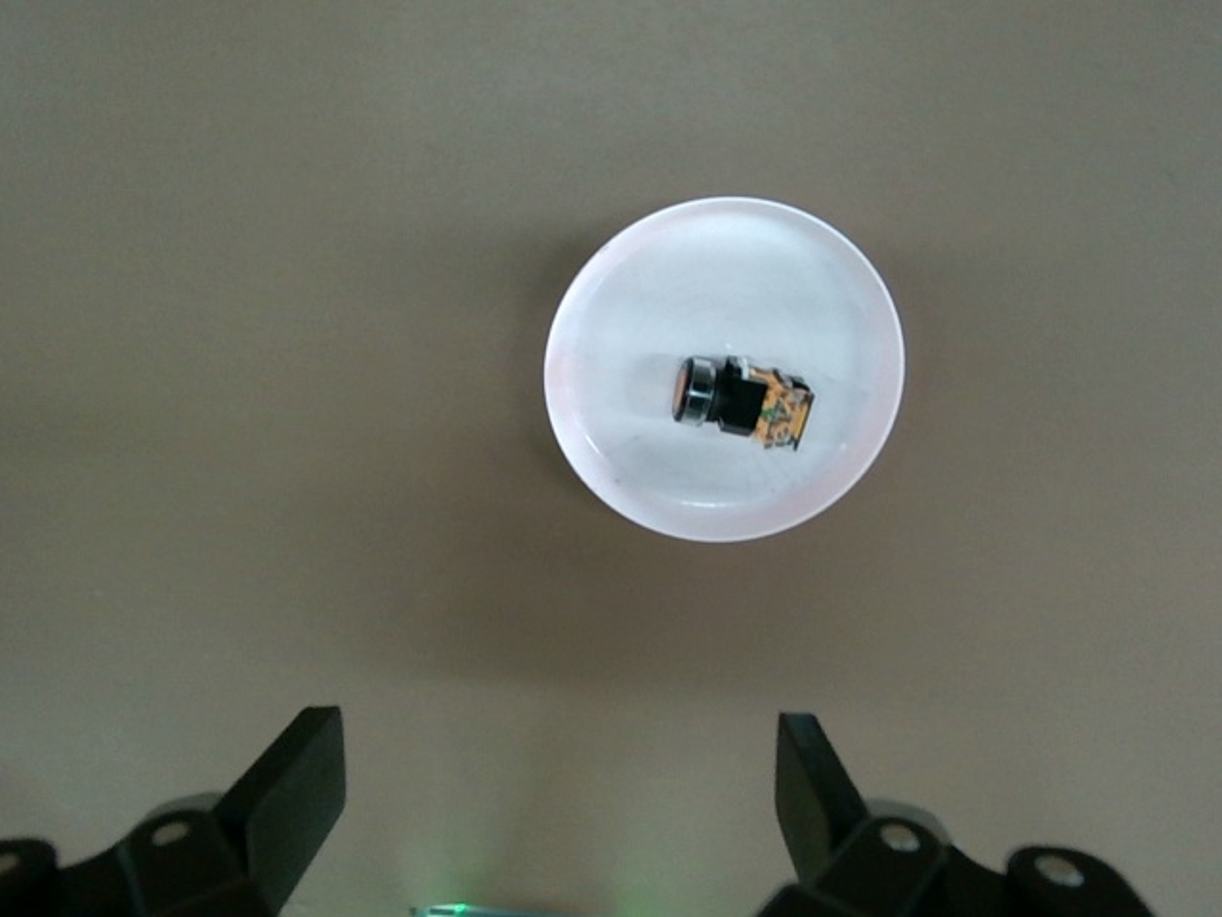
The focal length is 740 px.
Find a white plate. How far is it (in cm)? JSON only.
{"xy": [753, 277], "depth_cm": 37.6}
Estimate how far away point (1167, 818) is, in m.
0.507
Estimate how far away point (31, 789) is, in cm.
55.7
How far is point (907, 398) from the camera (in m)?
0.402
